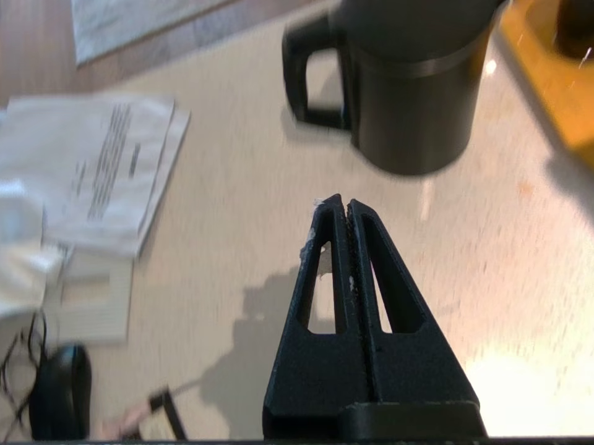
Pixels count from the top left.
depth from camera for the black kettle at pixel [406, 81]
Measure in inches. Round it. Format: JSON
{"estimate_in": 12}
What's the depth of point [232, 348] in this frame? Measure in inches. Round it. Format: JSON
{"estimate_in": 17}
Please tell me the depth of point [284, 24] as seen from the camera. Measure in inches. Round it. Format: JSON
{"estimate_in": 22}
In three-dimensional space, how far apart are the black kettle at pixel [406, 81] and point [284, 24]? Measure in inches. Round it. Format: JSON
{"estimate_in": 13}
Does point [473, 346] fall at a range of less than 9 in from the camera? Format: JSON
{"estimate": false}
